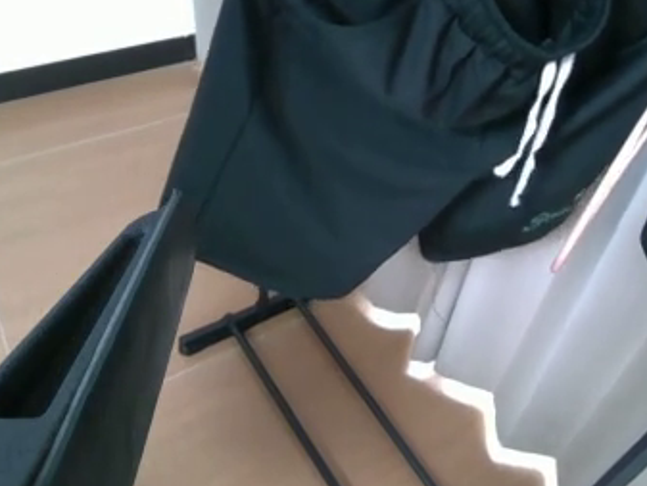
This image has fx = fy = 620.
**What depth does the camera see pixel <634, 388> at?**
0.98 meters from the camera.

**Where along the depth axis is pixel <454, 421>, counting from the camera?**
1.36 meters from the camera.

**Is pixel <294, 481> or pixel <129, 31> the nearer one?**
Pixel <294, 481> sits closer.

**How far is pixel <390, 448> from me, looking through this camera?**
Around 1.31 meters.

**What is the depth value of pixel <369, 387>?**
About 1.40 meters from the camera.

